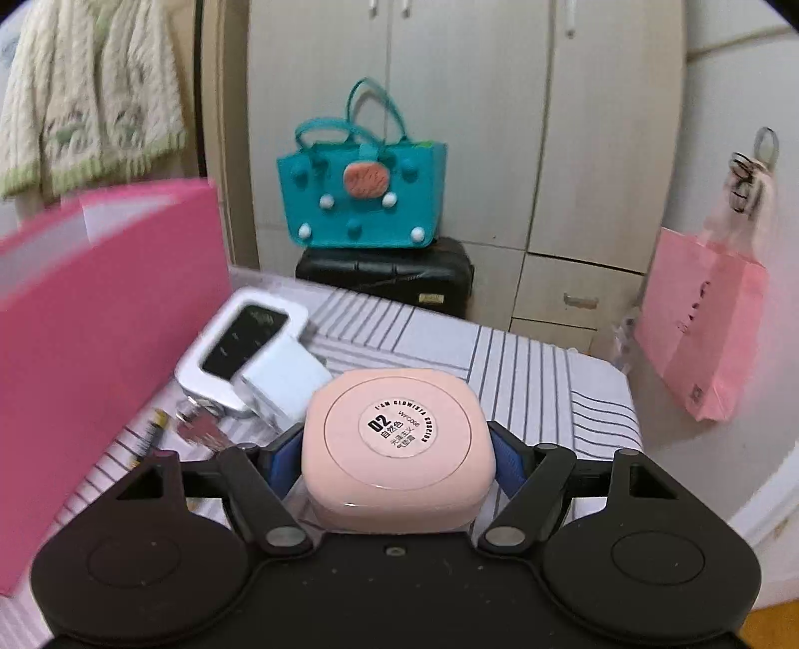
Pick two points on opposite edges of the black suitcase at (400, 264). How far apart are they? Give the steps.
True span ≈ 28.5 cm
Opposite edges: (334, 248), (472, 282)
Span in the image = √((472 − 334)² + (282 − 248)²) = 142 px
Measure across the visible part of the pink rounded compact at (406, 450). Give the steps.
True span ≈ 5.9 cm
Opposite edges: (302, 454), (491, 447)
Span in the image = √((491 − 302)² + (454 − 447)²) = 189 px
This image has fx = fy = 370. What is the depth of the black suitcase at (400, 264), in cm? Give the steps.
Distance from the camera = focal length × true span ÷ span in the image = 370 × 28.5 ÷ 142 = 74.3 cm
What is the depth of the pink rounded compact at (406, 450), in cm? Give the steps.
Distance from the camera = focal length × true span ÷ span in the image = 370 × 5.9 ÷ 189 = 11.6 cm
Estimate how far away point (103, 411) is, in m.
0.160
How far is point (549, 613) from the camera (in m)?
0.039
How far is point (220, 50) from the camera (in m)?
0.727
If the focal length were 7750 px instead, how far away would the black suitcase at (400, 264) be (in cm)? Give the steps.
Distance from the camera = focal length × true span ÷ span in the image = 7750 × 28.5 ÷ 142 = 1555.5 cm
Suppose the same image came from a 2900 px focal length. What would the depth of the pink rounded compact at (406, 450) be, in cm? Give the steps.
Distance from the camera = focal length × true span ÷ span in the image = 2900 × 5.9 ÷ 189 = 90.5 cm
